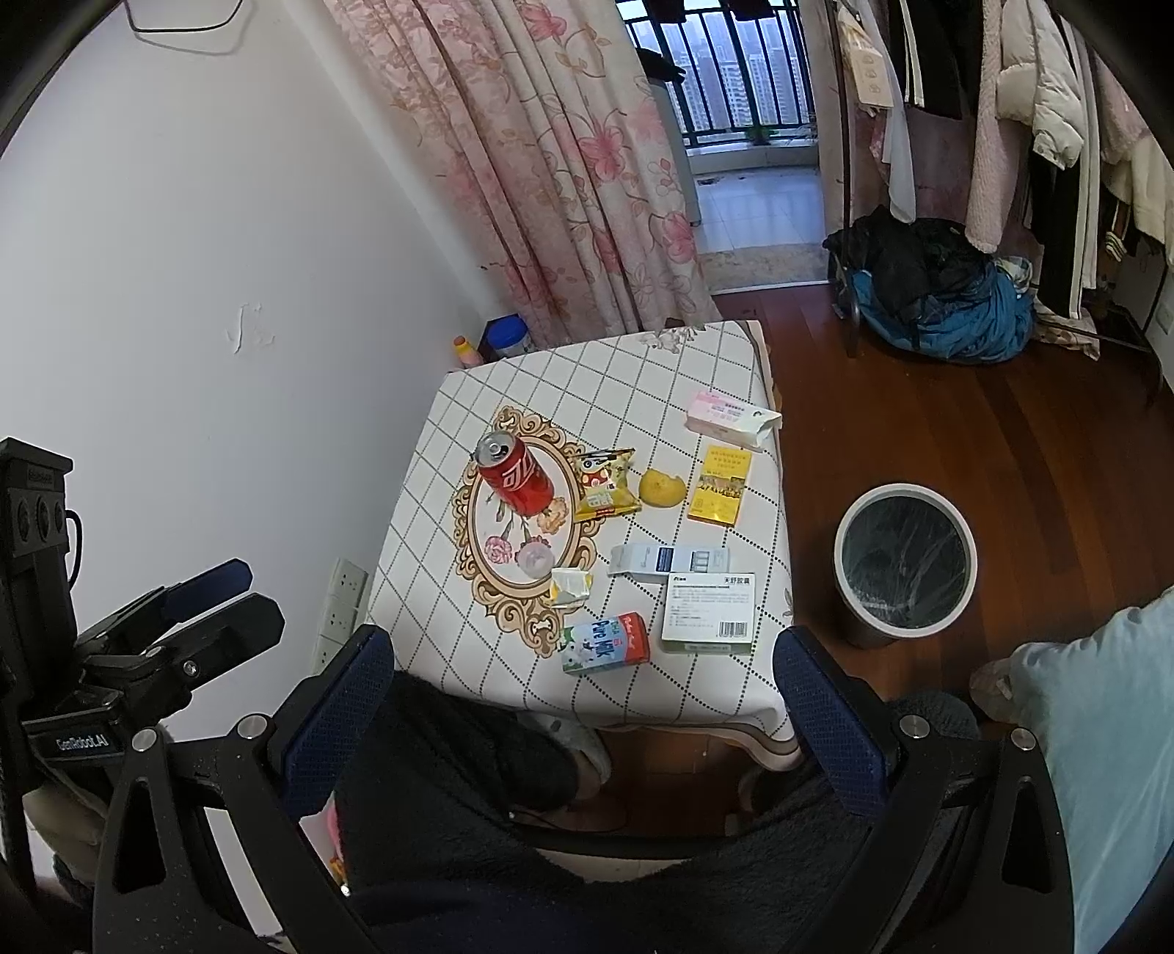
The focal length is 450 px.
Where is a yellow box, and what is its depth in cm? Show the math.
Position in the image: (721, 485)
Edge pixels: (698, 479), (743, 491)
Size in pixels = √((743 - 698)² + (491 - 479)²) = 47 px
Actual size ≈ 5.5 cm
Distance from the camera = focal length × actual size / size in pixels = 450 × 5.5 / 47 = 52.7 cm
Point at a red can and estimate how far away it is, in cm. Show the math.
Position in the image: (514, 478)
Edge pixels: (491, 489), (535, 458)
Size in pixels = √((535 - 491)² + (489 - 458)²) = 54 px
Actual size ≈ 6.3 cm
Distance from the camera = focal length × actual size / size in pixels = 450 × 6.3 / 54 = 52.5 cm
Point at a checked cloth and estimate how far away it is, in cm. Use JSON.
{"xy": [434, 624], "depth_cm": 56.4}
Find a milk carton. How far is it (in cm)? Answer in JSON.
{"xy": [606, 643], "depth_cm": 44.6}
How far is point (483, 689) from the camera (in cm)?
49.5
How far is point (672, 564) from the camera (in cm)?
46.5
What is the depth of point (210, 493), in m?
0.603
